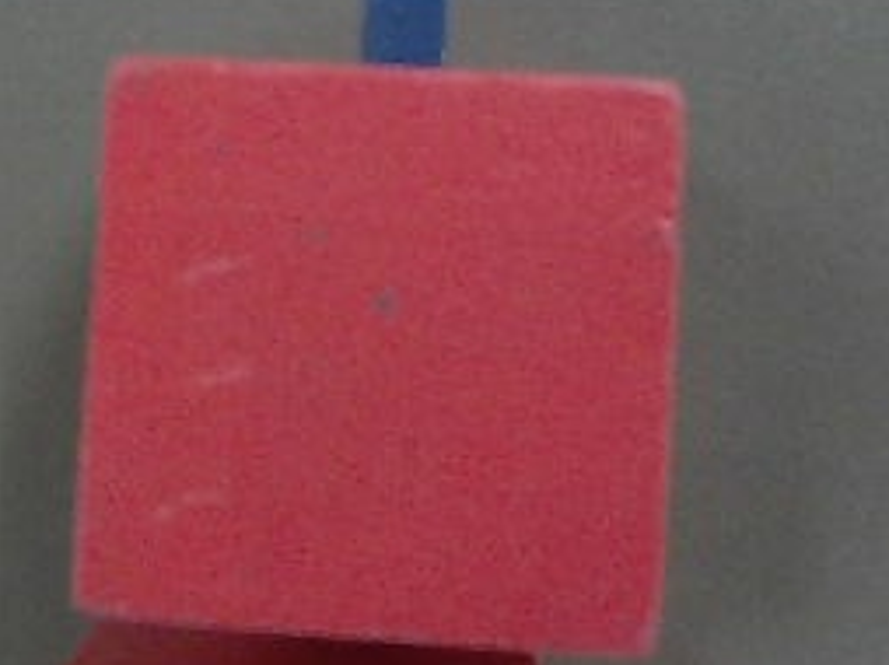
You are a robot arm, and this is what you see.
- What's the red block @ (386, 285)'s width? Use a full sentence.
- To fit around the red block @ (386, 285), the fingers should spread 5.0 centimetres.
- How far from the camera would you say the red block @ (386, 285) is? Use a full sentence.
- The red block @ (386, 285) lies at roughly 14.1 centimetres from the camera.
